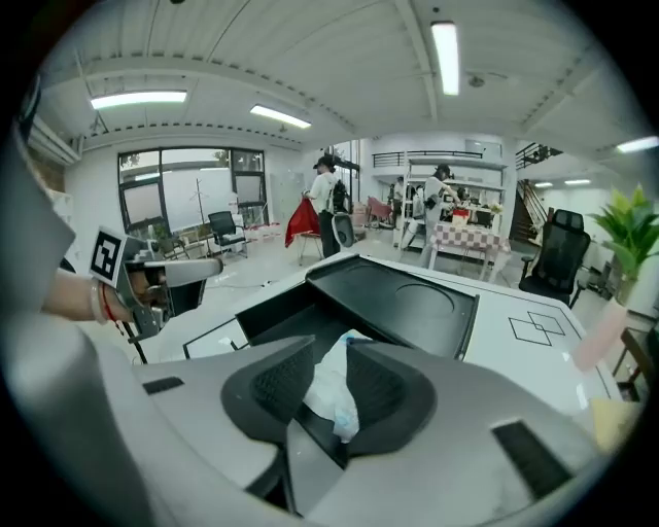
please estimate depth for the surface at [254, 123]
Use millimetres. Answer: 2698 millimetres.
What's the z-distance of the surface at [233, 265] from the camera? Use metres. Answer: 2.822 metres.
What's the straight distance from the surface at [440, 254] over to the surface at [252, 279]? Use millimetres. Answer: 3554 millimetres.
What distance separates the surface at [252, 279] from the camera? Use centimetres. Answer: 229.9 centimetres.
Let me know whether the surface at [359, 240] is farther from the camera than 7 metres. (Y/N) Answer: N.
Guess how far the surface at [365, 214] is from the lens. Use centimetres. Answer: 500.1 centimetres.
